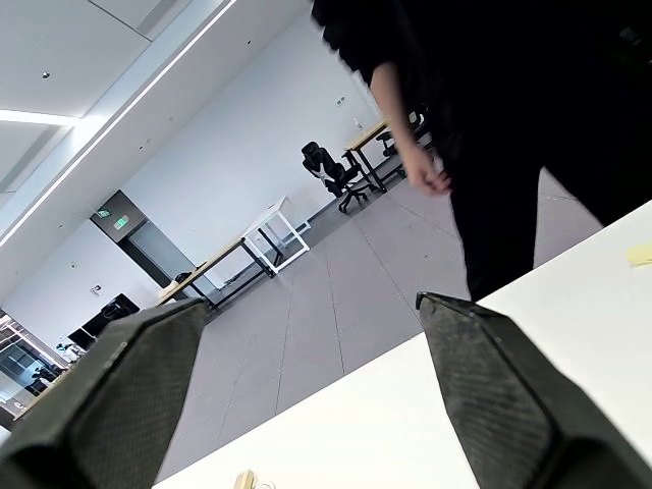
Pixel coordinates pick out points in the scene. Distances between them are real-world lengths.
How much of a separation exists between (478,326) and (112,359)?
0.077 metres

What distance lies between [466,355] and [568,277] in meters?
0.362

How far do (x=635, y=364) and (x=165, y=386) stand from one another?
13.06 inches

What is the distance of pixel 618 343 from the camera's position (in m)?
0.259

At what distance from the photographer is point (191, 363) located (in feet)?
0.285

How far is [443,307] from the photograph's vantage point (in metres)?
0.088

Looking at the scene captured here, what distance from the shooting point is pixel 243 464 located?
451 millimetres

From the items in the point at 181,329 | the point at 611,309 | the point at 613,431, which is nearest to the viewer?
the point at 613,431

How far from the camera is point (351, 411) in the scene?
394 mm

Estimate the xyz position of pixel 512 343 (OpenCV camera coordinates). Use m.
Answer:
(0.040, 0.015, 0.064)

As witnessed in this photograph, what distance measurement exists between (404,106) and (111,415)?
0.743m

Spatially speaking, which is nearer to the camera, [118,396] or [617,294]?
[118,396]

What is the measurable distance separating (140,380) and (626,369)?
33.4 centimetres

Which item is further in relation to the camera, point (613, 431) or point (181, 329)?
point (181, 329)

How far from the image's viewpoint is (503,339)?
6.5cm

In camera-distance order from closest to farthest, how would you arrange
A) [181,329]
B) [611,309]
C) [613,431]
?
[613,431] → [181,329] → [611,309]

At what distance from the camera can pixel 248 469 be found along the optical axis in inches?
17.23

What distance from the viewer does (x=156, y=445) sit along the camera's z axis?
0.226 feet

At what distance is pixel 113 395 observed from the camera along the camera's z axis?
5.8 cm

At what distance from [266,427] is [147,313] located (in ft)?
1.537

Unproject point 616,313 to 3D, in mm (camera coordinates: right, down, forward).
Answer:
(270, 37, 280)

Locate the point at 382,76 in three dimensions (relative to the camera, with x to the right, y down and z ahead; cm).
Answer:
(12.9, -40.4, 64.0)
